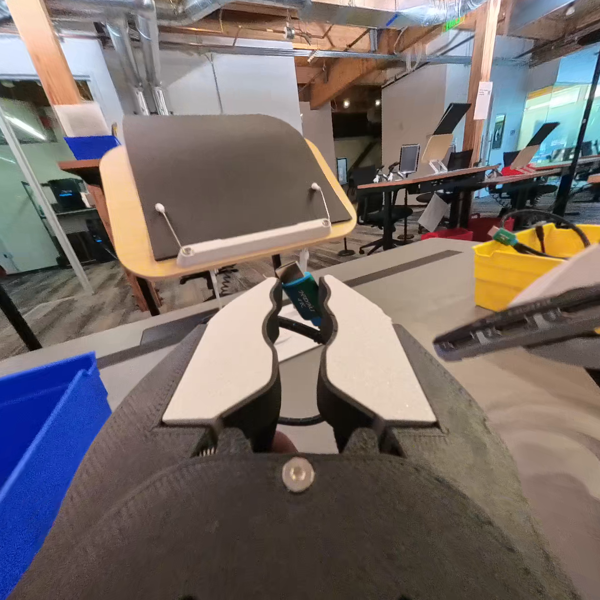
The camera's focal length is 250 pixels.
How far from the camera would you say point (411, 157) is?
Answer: ~3.17 m
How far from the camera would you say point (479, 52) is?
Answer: ~3.35 m
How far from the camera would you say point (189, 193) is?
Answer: ~0.35 m
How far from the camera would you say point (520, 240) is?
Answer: ~0.43 m
